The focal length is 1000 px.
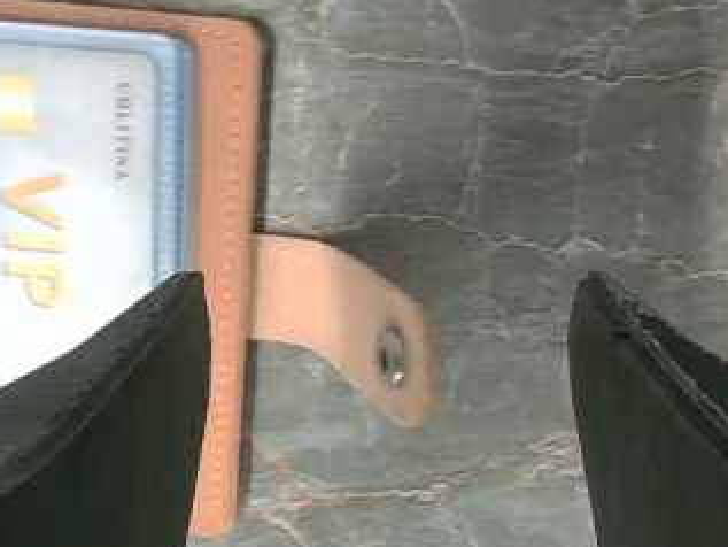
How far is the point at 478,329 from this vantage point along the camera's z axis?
0.628 ft

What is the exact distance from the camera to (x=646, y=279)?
18.2 cm

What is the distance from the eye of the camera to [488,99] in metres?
0.178

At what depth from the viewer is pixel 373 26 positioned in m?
0.178

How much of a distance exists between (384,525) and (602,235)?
7.5 centimetres

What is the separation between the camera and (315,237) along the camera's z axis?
192 mm

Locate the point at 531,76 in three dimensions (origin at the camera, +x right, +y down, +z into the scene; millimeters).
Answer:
(30, -35, 175)

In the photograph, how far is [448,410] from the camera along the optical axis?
197mm

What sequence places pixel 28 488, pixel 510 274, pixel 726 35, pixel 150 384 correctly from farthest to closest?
pixel 510 274 → pixel 726 35 → pixel 150 384 → pixel 28 488

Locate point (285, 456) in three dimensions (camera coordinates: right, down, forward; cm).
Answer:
(-1.6, 3.7, 20.7)

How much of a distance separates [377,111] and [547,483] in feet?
0.262

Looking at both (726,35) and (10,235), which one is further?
(10,235)

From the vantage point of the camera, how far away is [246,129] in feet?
0.611

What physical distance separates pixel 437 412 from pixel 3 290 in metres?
0.089

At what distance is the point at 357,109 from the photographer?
0.602ft

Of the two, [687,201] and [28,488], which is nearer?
[28,488]

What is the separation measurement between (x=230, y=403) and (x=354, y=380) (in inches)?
1.00

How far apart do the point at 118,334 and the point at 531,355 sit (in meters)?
0.094

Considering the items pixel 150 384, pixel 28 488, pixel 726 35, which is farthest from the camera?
pixel 726 35

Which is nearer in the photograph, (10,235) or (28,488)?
(28,488)

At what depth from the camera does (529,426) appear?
0.195 m

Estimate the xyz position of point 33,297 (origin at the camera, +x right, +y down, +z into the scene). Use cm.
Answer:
(-6.5, 0.4, 19.8)

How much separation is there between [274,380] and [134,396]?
98mm
